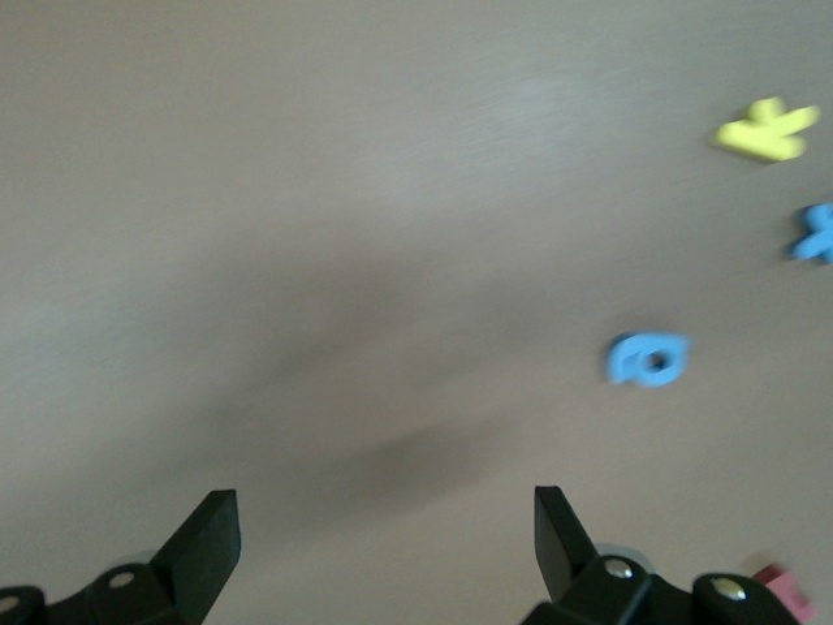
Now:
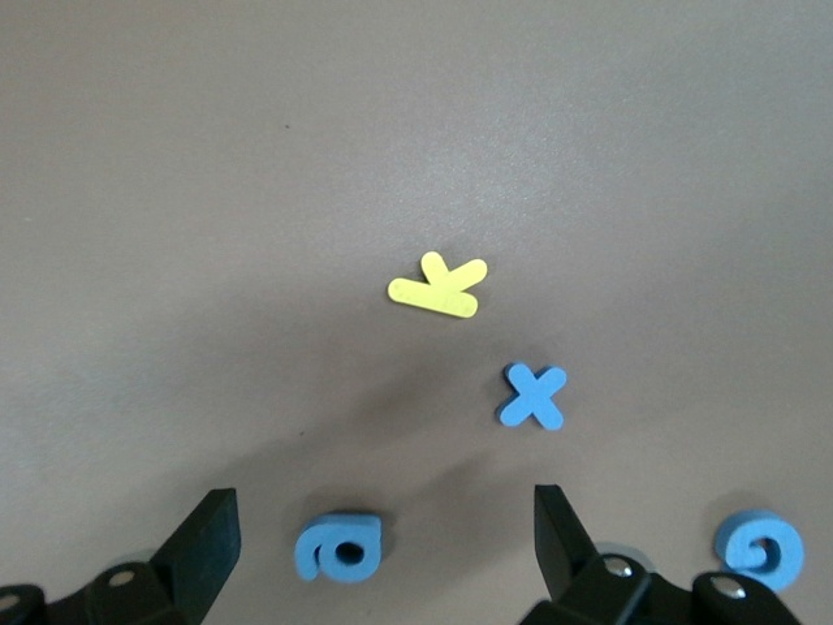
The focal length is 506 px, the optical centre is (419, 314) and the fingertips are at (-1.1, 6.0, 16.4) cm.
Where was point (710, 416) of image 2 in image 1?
out of view
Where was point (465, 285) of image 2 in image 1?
[792, 130]
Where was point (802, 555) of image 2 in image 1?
out of view
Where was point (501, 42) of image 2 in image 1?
out of view
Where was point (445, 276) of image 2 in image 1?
[776, 120]
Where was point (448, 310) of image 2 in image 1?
[769, 153]
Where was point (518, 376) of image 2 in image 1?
[821, 215]
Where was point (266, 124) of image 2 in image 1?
out of view
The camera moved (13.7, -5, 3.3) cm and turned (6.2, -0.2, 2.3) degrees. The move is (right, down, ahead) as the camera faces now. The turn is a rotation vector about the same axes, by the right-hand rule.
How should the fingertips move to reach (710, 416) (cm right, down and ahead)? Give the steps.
Same point in image 1: out of view, so can't triangulate
Depth by eye: about 20.0 cm
Right of the camera = (x - centre x) * depth / focal length = (710 - 419) * 20.0 / 506 = 11.5 cm
Down from the camera = (y - centre y) * depth / focal length = (416 - 314) * 20.0 / 506 = 4.0 cm
From the fingertips = (right, down, depth) - fingertips = (11.5, 4.0, 20.0) - (-1.1, 6.0, 16.4) = (12.6, -2.0, 3.6) cm
Between the fingers? no
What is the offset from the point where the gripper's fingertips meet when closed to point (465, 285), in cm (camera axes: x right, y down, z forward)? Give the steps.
Same point in image 1: (792, 130)
Lens distortion: small
With the camera's turn undone = (792, 130) rotated by (-6.2, 0.2, -2.3) degrees = (776, 175)
Shift in x = 776 - 465 = 311 px
Pixels from centre = 776 - 419 = 357 px
Depth = (focal length * move right - pixels from centre * move ahead) / shift = (506 * 13.7 - 357 * 3.3) / 311 = (6932.2 - 1178.1) / 311 = 5754.1 / 311 = 18.5 cm
Right of the camera = (x - centre x) * depth / focal length = (465 - 419) * 18.5 / 506 = 1.7 cm
Down from the camera = (y - centre y) * depth / focal length = (285 - 314) * 18.5 / 506 = -1.1 cm
From the fingertips = (right, down, depth) - fingertips = (1.7, -1.1, 18.5) - (-1.1, 6.0, 16.4) = (2.8, -7.1, 2.1) cm
Between the fingers? no
